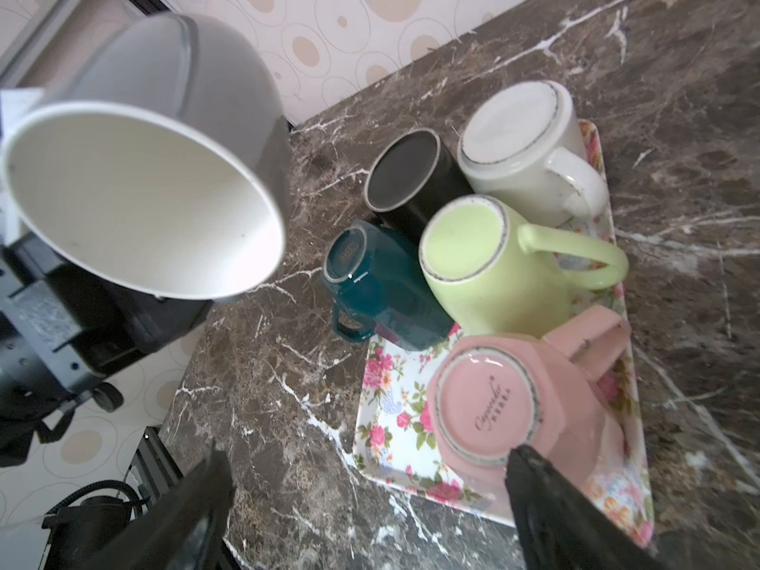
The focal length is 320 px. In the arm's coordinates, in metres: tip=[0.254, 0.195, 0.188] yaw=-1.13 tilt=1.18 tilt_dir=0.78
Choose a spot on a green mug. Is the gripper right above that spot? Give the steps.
Green mug: at (497, 280)
Spot straight below the gripper: (469, 480)
Offset right in the image ≈ 0.028 m
Offset up in the image ≈ 0.091 m
Image right, in the arm's axes = (cos(yaw), sin(yaw)) = (cos(-1.13), sin(-1.13)) = (0.427, -0.904)
Image up, in the arm's axes = (-sin(yaw), cos(yaw)) = (0.904, 0.427)
Move = offset right * image right + offset up * image up = 0.028 * (0.427, -0.904) + 0.091 * (0.904, 0.427) = (0.094, 0.014) m
Target = tip + move = (0.254, 0.195) + (0.094, 0.014) = (0.348, 0.209) m
Length of the move = sqrt(0.094^2 + 0.014^2) = 0.095 m
Lined up (within 0.02 m)? 0.095 >= 0.02, so no
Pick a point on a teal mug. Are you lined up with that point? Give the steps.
Teal mug: at (374, 280)
Spot straight below the gripper: (469, 480)
Offset right in the image ≈ -0.052 m
Offset up in the image ≈ 0.120 m
Image right, in the arm's axes = (cos(yaw), sin(yaw)) = (cos(-1.13), sin(-1.13)) = (0.427, -0.904)
Image up, in the arm's axes = (-sin(yaw), cos(yaw)) = (0.904, 0.427)
Move = offset right * image right + offset up * image up = -0.052 * (0.427, -0.904) + 0.120 * (0.904, 0.427) = (0.086, 0.098) m
Target = tip + move = (0.254, 0.195) + (0.086, 0.098) = (0.340, 0.293) m
Length of the move = sqrt(0.086^2 + 0.098^2) = 0.130 m
Lined up (within 0.02 m)? 0.130 >= 0.02, so no
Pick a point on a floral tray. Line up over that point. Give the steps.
Floral tray: at (395, 452)
Spot straight below the gripper: (469, 480)
Offset right in the image ≈ -0.114 m
Offset up in the image ≈ 0.032 m
Image right, in the arm's axes = (cos(yaw), sin(yaw)) = (cos(-1.13), sin(-1.13)) = (0.427, -0.904)
Image up, in the arm's axes = (-sin(yaw), cos(yaw)) = (0.904, 0.427)
Move = offset right * image right + offset up * image up = -0.114 * (0.427, -0.904) + 0.032 * (0.904, 0.427) = (-0.020, 0.117) m
Target = tip + move = (0.254, 0.195) + (-0.020, 0.117) = (0.234, 0.312) m
Length of the move = sqrt((-0.020)^2 + 0.117^2) = 0.119 m
Lined up before the move (within 0.02 m)? 0.119 >= 0.02, so no
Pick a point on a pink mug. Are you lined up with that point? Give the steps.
Pink mug: at (513, 390)
Spot straight below the gripper: (469, 480)
Offset right in the image ≈ 0.027 m
Offset up in the image ≈ 0.030 m
Image right, in the arm's axes = (cos(yaw), sin(yaw)) = (cos(-1.13), sin(-1.13)) = (0.427, -0.904)
Image up, in the arm's axes = (-sin(yaw), cos(yaw)) = (0.904, 0.427)
Move = offset right * image right + offset up * image up = 0.027 * (0.427, -0.904) + 0.030 * (0.904, 0.427) = (0.039, -0.012) m
Target = tip + move = (0.254, 0.195) + (0.039, -0.012) = (0.293, 0.183) m
Length of the move = sqrt(0.039^2 + (-0.012)^2) = 0.041 m
Lined up (within 0.02 m)? 0.041 >= 0.02, so no
